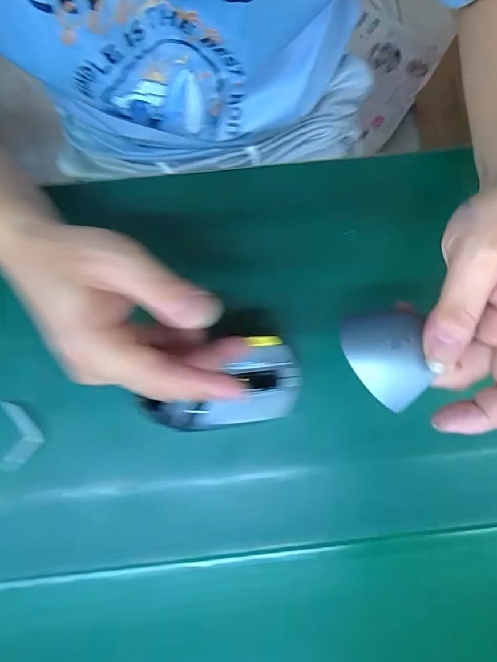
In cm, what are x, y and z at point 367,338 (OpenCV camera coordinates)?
(6.7, 0.2, 22.6)

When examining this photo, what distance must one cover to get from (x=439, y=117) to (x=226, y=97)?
82.5cm

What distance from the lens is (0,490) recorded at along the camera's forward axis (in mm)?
334

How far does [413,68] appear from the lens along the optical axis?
1030mm

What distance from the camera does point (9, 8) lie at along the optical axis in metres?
0.241

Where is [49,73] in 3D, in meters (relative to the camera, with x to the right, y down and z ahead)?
(-0.151, -0.198, 0.298)

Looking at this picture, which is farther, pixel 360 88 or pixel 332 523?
pixel 360 88

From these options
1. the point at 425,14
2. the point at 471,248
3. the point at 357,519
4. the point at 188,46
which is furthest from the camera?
the point at 425,14

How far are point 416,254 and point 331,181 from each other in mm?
109

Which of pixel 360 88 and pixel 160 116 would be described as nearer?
pixel 160 116

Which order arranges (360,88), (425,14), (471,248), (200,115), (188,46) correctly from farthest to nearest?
1. (425,14)
2. (360,88)
3. (200,115)
4. (188,46)
5. (471,248)

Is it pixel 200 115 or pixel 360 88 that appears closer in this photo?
pixel 200 115

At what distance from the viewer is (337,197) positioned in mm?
386

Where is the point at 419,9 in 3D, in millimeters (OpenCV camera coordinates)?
(488, -914, 1019)

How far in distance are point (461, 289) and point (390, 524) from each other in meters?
0.251

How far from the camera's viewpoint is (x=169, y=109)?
0.324 meters

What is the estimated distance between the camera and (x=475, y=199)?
21.0 centimetres

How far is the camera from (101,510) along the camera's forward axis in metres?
0.342

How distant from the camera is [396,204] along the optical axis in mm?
363

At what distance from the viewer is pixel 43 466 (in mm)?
332

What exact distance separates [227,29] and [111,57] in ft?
0.285

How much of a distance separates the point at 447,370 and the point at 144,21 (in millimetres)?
302

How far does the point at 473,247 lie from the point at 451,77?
956mm
